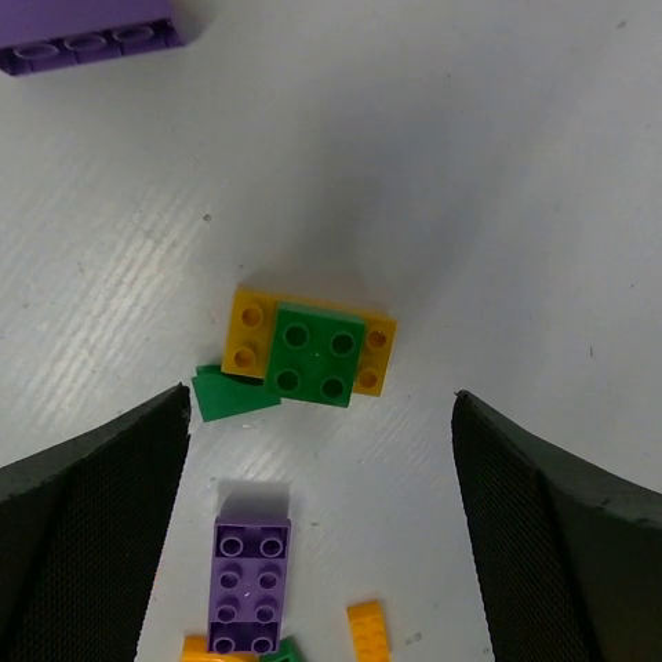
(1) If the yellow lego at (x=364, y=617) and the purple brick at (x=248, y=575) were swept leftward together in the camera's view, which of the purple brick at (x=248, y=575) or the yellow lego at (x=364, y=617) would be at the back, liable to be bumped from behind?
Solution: the yellow lego
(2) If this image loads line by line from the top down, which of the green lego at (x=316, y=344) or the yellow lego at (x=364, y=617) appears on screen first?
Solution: the green lego
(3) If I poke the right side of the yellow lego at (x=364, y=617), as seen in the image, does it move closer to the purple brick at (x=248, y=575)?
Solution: yes
